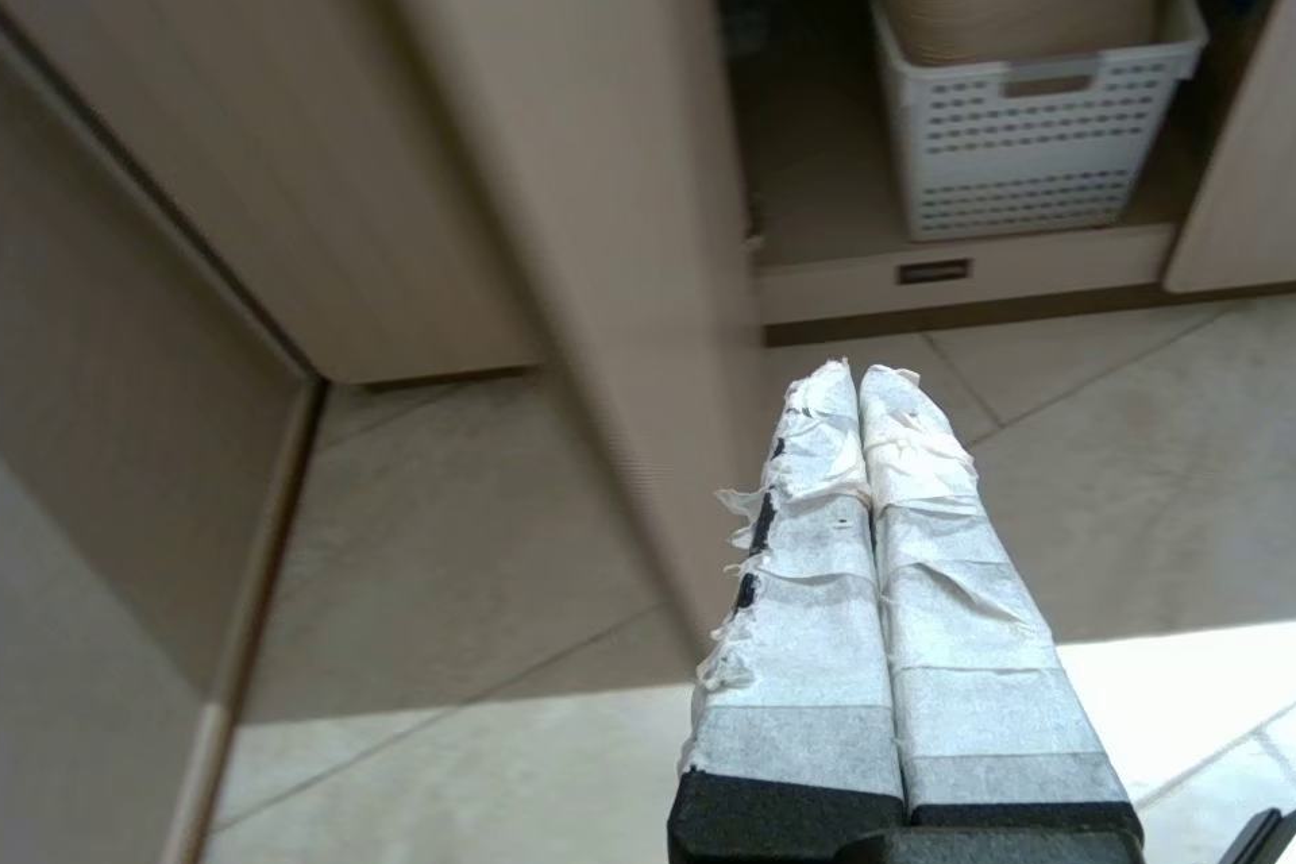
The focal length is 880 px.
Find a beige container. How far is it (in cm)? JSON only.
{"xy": [976, 6], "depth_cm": 68.8}
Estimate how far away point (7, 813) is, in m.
0.539
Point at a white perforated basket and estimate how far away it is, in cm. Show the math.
Position in the image: (1025, 134)
Endpoints: (891, 131), (1176, 82)
Size in the image = sqrt((1176 - 891)**2 + (131 - 82)**2) = 289 px
True size ~ 24.1 cm
Distance from the camera = focal length * true size / size in the image = 880 * 24.1 / 289 = 73.4 cm
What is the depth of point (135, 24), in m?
0.563
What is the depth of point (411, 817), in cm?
69.5
